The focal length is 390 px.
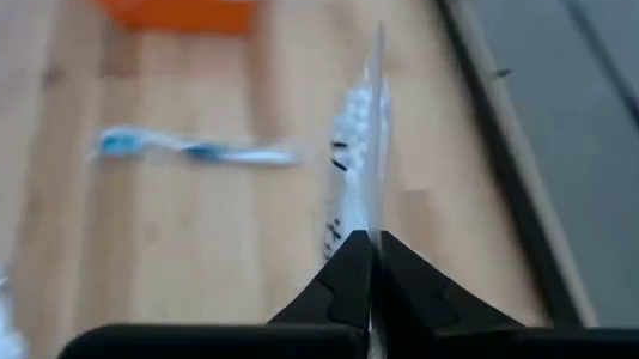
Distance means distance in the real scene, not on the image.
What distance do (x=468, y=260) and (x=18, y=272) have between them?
34.6cm

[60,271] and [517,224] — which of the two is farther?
[517,224]

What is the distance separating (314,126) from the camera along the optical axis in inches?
14.50

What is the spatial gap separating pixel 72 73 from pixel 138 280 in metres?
0.206

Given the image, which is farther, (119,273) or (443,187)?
(443,187)

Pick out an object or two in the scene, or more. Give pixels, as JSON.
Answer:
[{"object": "clear packet", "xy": [360, 131]}]

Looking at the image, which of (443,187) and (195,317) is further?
(443,187)

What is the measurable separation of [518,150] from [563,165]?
4.466 ft

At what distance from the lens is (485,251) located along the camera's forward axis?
1.097 ft

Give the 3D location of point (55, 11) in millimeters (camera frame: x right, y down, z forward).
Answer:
(-258, -165, 389)

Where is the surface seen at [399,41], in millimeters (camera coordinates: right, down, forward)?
(88, -153, 428)

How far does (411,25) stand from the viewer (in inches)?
17.38

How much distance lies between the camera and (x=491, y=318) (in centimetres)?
5.9

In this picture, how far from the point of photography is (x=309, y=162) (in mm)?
351

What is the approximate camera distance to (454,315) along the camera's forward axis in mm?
61

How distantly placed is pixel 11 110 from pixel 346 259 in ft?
1.234

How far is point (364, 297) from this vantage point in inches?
2.67

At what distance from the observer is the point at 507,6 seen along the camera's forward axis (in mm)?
1873
